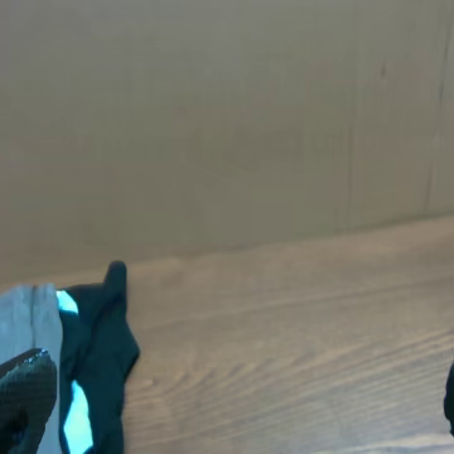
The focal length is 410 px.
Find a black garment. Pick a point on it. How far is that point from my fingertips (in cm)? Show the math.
Where the fingertips would meet: at (249, 373), depth ≈ 9.5 cm
Black garment: at (98, 346), depth ≈ 47.4 cm
Ahead = object depth - fingertip depth = 47.4 - 9.5 = 37.9 cm
Right of the fingertips ≈ -17.9 cm
Down from the fingertips ≈ 10.3 cm
Straight-line distance = sqrt(ahead^2 + right^2 + down^2) = sqrt(37.9^2 + (-17.9)^2 + 10.3^2) = 43.2 cm
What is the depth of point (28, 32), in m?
0.494
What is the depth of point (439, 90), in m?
0.612
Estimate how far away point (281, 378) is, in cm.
44.6
